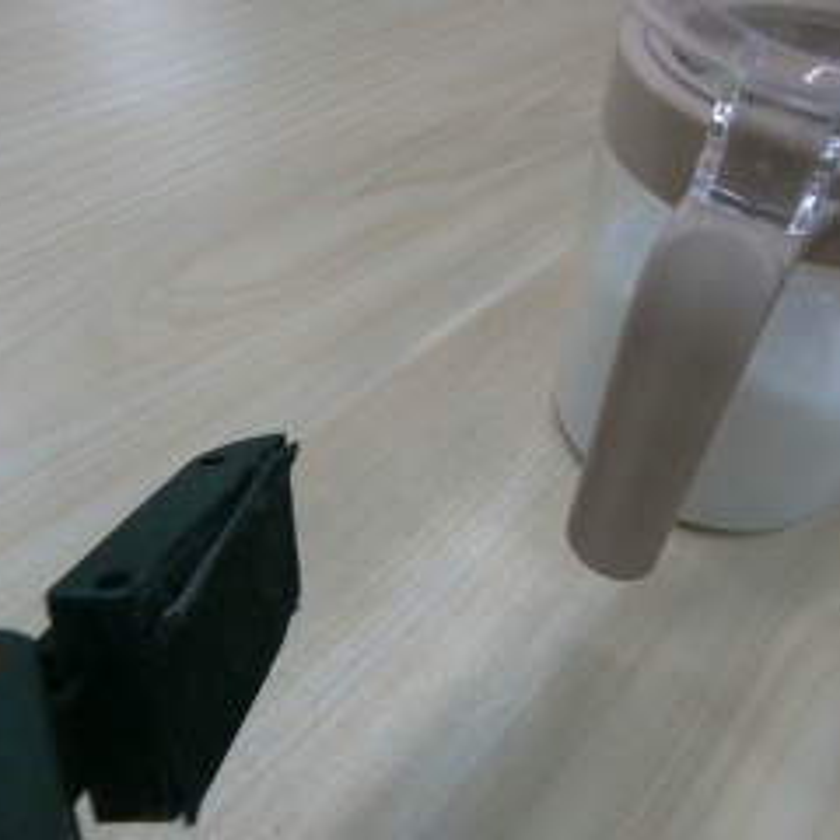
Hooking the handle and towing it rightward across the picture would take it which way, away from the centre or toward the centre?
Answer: away from the centre
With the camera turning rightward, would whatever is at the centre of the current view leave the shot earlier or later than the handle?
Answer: earlier
